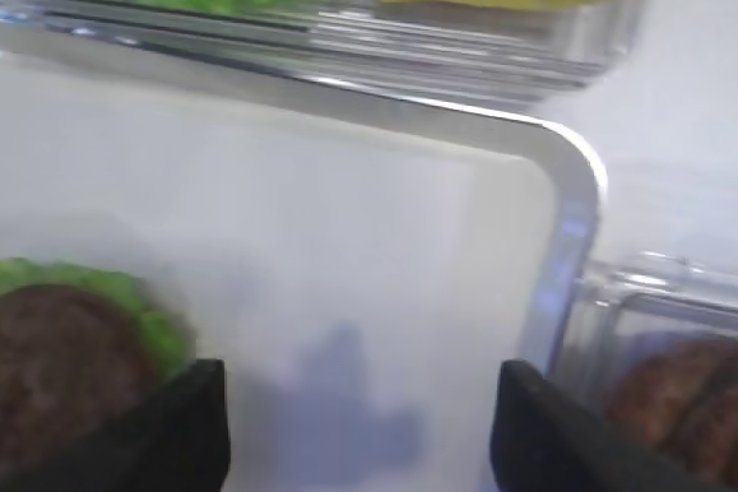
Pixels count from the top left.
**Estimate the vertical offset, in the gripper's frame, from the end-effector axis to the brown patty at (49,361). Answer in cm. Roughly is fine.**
Down: 4 cm.

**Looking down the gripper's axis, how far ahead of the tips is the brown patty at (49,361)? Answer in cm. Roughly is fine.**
10 cm.

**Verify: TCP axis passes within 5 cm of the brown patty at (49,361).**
No.

